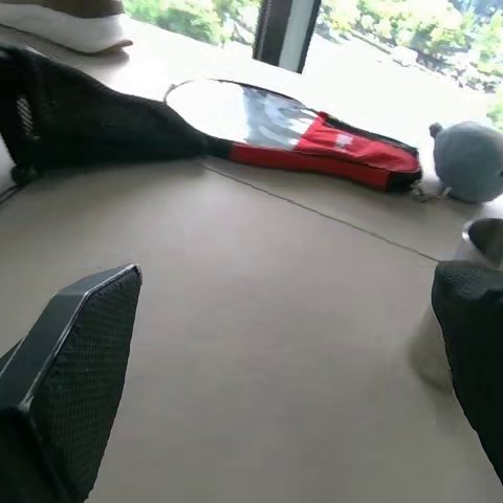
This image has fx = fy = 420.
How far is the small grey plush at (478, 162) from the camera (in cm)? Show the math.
Real size: about 7.7 cm
Edges: (473, 120), (483, 202)
Size in pixels = sqrt((483 - 473)^2 + (202 - 120)^2) = 83 px
Depth = focal length * real size / size in pixels = 420 * 7.7 / 83 = 39.0 cm
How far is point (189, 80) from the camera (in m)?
0.522
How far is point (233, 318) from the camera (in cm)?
23.2
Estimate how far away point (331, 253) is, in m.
0.300
